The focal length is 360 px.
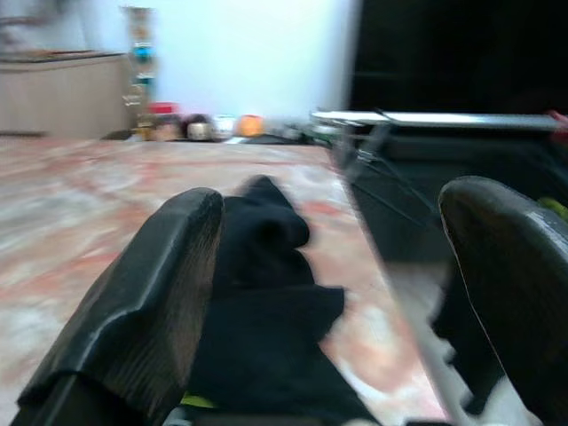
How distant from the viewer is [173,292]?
0.062 meters

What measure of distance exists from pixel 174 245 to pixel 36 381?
0.093 feet

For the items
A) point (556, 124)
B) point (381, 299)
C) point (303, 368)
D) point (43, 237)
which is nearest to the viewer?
point (303, 368)

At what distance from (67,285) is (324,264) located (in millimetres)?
238

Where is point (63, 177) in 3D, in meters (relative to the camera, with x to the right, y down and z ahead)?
(-0.366, -0.055, 0.589)

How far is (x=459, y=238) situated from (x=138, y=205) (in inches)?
17.94

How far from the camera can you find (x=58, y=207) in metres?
0.478

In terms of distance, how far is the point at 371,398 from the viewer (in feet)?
0.719

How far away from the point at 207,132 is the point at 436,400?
3.943ft

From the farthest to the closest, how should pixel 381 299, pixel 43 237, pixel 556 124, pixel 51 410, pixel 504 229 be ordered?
pixel 556 124 → pixel 43 237 → pixel 381 299 → pixel 504 229 → pixel 51 410

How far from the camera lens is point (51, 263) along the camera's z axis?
1.167 feet

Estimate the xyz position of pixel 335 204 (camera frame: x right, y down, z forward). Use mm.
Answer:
(70, -8, 490)

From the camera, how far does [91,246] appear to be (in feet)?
1.264

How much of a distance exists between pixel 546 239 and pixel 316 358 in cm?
19.8

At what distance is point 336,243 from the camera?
15.44 inches

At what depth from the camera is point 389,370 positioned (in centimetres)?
23.8

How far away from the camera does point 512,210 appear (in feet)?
0.241

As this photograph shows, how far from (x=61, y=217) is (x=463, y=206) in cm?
48.4

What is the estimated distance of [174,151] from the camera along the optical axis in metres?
0.770

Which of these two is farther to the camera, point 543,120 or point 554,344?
point 543,120

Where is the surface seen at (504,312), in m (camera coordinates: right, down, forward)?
(0.046, 0.022, 0.075)

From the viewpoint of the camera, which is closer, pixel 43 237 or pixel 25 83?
pixel 43 237

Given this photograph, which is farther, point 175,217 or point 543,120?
point 543,120
